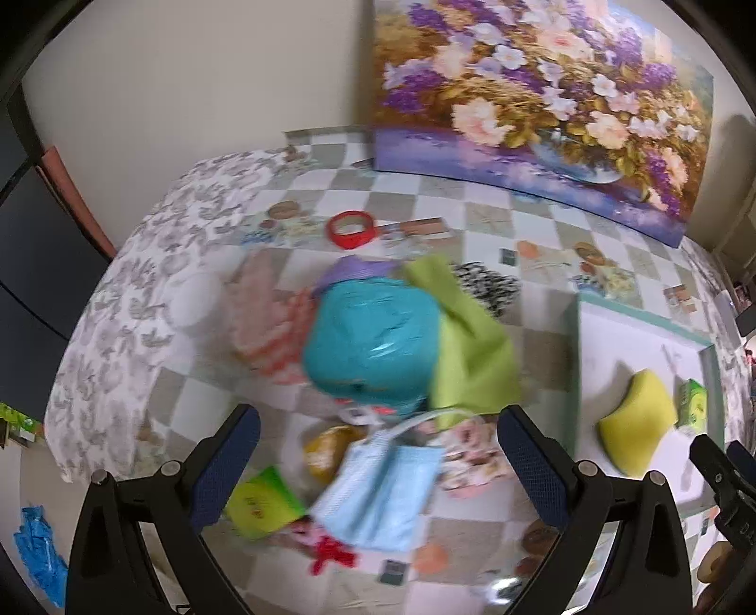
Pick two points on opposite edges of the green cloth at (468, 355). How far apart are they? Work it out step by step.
Physical size: about 12.4 cm
Endpoints: (450, 265), (480, 413)
Size in pixels = sqrt((480 - 450)^2 + (413 - 265)^2) = 151 px
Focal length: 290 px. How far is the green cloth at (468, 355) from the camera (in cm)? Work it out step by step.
Depth = focal length * physical size / size in pixels = 290 * 12.4 / 151 = 23.8 cm
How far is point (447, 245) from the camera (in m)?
0.32
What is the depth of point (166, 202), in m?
0.46
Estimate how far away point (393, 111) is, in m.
0.33
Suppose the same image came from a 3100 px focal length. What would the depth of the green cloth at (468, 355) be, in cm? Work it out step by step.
Depth = focal length * physical size / size in pixels = 3100 * 12.4 / 151 = 254.6 cm
